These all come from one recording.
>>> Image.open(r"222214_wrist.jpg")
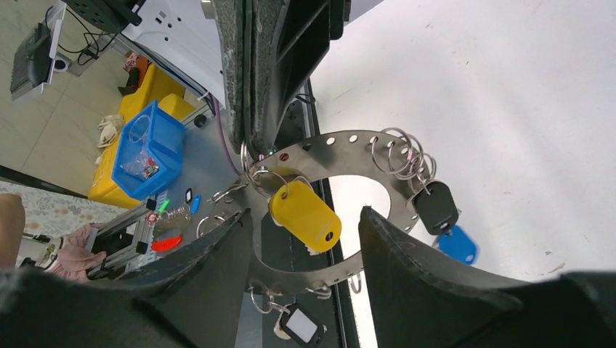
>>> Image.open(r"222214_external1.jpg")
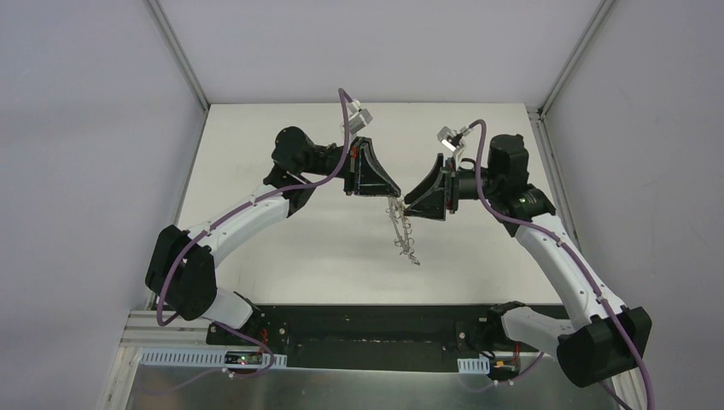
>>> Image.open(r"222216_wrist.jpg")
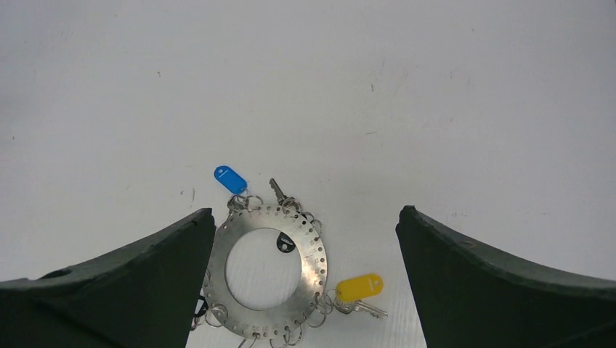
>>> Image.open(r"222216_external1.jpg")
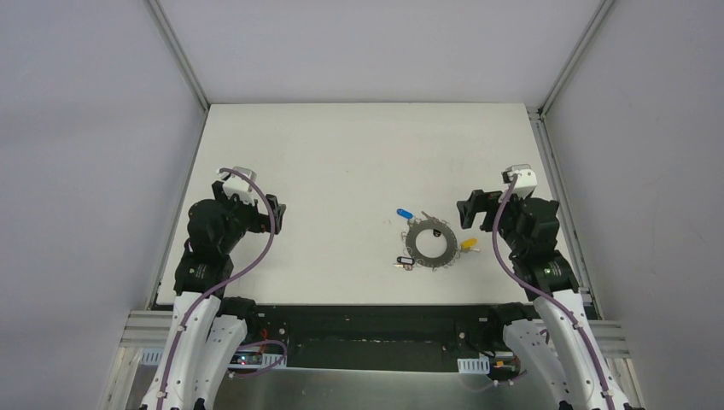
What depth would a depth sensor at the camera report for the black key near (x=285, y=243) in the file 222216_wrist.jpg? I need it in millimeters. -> 350
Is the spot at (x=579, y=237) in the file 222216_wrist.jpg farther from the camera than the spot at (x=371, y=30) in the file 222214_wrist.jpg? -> no
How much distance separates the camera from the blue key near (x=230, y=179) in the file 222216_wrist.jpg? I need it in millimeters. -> 382
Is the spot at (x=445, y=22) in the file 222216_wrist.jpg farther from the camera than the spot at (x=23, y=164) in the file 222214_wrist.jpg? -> no
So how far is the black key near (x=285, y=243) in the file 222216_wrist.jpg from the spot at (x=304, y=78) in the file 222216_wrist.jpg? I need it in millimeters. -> 226
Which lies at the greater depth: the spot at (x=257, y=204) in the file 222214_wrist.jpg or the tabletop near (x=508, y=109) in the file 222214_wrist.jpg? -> tabletop near (x=508, y=109) in the file 222214_wrist.jpg
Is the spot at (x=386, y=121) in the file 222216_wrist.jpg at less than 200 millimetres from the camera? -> no
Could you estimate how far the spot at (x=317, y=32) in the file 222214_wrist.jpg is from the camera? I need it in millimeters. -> 157
